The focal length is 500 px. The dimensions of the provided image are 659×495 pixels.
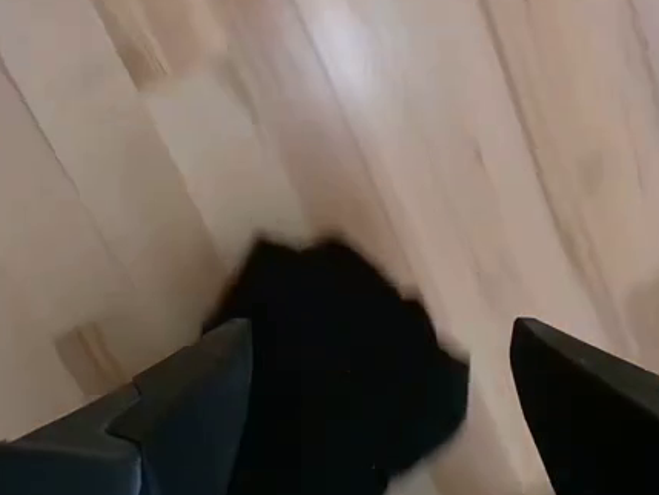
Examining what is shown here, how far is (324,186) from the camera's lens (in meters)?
0.236

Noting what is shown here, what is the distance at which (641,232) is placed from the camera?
0.850 feet

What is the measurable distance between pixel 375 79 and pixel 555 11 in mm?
93

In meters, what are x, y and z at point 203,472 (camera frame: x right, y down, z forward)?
(-0.020, 0.035, 0.078)

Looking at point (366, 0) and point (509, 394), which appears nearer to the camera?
point (366, 0)

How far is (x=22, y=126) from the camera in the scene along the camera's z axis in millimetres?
216

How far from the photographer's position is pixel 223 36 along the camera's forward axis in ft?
0.725

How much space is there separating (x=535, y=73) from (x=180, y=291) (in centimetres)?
19.9

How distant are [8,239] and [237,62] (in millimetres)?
129

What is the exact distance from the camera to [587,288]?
0.260 meters

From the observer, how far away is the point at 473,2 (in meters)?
0.232

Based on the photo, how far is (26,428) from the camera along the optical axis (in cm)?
23.4

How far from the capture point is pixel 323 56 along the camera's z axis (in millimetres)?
227

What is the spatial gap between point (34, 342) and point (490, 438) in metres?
0.234

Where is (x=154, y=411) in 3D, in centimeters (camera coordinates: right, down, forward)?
(-2.3, 2.2, 6.5)

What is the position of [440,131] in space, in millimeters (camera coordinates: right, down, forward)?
(53, -55, 239)

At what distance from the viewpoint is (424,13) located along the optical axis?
0.230 meters

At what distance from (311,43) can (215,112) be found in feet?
0.174

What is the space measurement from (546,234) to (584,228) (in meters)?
0.021

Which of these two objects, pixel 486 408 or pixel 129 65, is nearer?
pixel 129 65
